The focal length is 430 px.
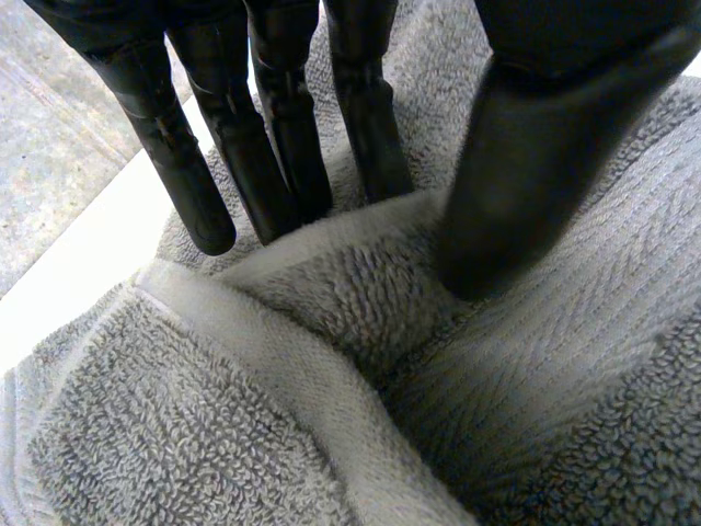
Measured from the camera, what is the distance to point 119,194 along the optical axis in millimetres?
526

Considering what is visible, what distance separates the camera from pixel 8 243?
51.0 cm

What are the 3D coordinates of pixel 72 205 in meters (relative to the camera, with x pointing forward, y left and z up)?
(0.555, 0.363, 0.080)

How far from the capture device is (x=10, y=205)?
509 mm

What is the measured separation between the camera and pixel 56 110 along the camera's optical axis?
0.54m

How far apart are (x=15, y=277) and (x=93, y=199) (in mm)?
132

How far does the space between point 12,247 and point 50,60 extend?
9.29 inches

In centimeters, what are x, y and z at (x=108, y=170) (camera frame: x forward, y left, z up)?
(58.3, 33.1, 13.2)

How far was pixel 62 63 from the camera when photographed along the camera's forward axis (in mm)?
539

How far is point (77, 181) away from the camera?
1.830 feet

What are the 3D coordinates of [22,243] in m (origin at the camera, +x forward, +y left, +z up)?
(0.520, 0.402, 0.028)

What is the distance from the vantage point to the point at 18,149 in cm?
51.2

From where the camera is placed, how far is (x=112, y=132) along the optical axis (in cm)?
58.5

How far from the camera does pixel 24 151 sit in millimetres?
517
